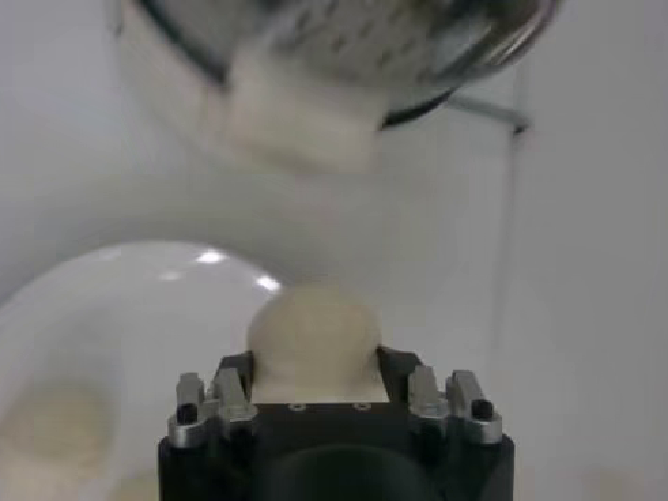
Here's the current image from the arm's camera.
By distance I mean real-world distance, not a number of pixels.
**how far point [128, 194] from point [448, 328]
A rough figure will do. Answer in a sentence.**
The actual distance between point [128, 194] and point [448, 328] is close to 35 cm.

**In this picture, how far from the camera is point [438, 376]? A rough figure will do. Answer in a sentence.**
Point [438, 376] appears at a camera distance of 49 cm.

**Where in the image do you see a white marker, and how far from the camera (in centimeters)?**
I don't see the white marker anywhere in the frame.

**The baozi located at [316, 336]: less than 30 cm from camera?**
Yes.

